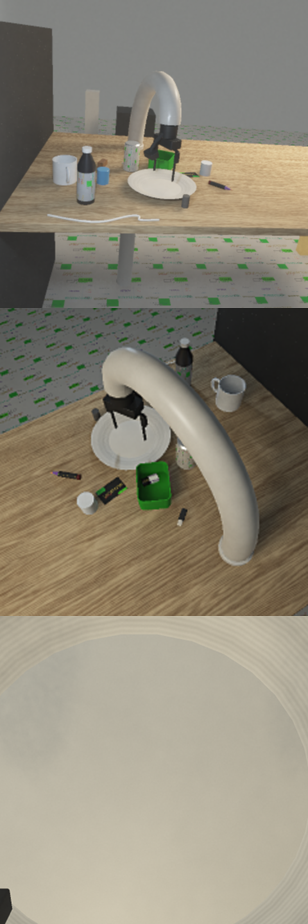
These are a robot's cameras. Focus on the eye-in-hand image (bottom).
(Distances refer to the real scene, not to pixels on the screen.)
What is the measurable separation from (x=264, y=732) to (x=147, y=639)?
60 mm

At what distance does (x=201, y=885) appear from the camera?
16.3cm

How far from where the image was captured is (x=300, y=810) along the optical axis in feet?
0.503

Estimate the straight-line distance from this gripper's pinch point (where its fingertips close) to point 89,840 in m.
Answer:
0.052

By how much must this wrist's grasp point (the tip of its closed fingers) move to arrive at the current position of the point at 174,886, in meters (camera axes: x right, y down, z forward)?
(0.006, 0.013, 0.049)

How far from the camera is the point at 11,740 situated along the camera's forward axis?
0.135 m

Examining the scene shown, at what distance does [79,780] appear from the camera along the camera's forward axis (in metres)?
0.142

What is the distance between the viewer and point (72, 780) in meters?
0.142

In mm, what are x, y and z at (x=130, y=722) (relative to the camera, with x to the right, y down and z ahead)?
(-10, -19, 136)

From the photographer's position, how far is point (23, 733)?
13.4 centimetres

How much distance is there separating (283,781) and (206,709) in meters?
0.047

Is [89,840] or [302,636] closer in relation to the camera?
[302,636]

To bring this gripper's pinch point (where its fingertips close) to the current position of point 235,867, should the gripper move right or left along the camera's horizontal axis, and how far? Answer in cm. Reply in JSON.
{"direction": "right", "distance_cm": 3.4}

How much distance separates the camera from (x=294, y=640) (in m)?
0.125

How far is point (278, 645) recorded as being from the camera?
127mm

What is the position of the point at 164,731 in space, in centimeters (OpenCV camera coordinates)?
(0.4, -1.6, 13.8)

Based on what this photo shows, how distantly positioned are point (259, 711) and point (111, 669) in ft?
0.202

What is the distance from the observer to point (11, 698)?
12.9 centimetres

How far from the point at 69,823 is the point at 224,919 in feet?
0.300

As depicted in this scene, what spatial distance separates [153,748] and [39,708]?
49 millimetres

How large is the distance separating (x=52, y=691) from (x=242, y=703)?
0.075 meters

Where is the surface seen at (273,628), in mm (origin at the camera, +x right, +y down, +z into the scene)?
(43, -51, 124)
